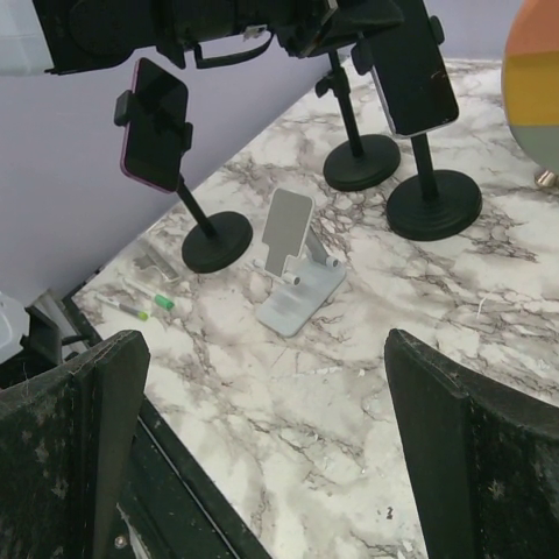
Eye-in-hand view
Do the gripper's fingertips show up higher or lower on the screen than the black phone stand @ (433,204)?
Lower.
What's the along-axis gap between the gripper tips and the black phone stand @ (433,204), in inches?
13.3 in.
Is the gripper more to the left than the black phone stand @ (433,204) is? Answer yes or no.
Yes.
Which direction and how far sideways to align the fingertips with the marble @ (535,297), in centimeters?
Right 25.2 cm.
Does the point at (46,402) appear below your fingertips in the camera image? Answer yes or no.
Yes.
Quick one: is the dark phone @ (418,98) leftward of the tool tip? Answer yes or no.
No.
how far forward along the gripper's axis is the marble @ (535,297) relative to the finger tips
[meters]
0.189 m.
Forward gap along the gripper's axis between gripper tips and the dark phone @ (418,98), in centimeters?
31.6 cm.
